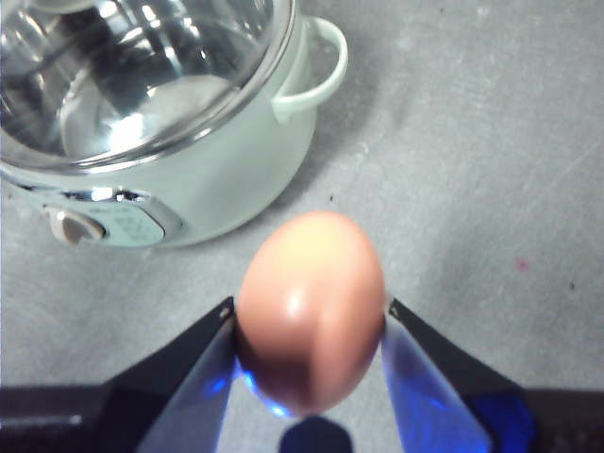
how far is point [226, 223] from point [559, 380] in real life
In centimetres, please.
Looks like 26.3cm.
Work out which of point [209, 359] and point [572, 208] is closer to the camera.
Point [209, 359] is closer.
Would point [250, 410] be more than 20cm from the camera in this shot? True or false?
True
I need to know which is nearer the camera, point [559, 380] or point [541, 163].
That would be point [559, 380].
